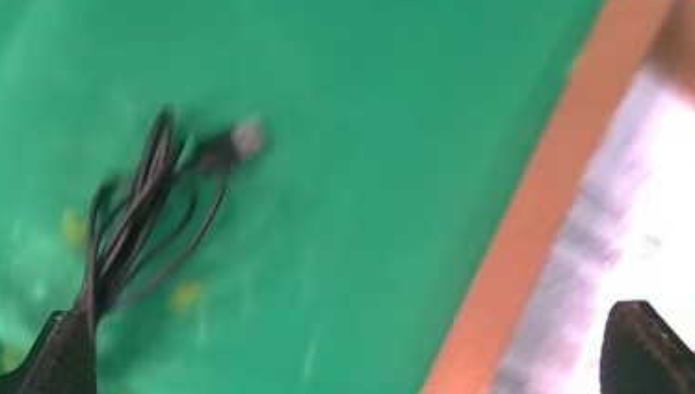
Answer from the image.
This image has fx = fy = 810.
- how far is it the surface at 573,318 to the surface at 413,10
In cm, please. No need to be exact. Answer in JSON.
- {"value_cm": 19}
- I want to know how far the surface at 616,285 is from the surface at 157,147. In cm, please. No need to be exact. Answer in JSON.
- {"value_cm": 27}
- Camera distance of the surface at 157,147 in cm? No need to be exact. Answer in JSON.
- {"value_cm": 33}
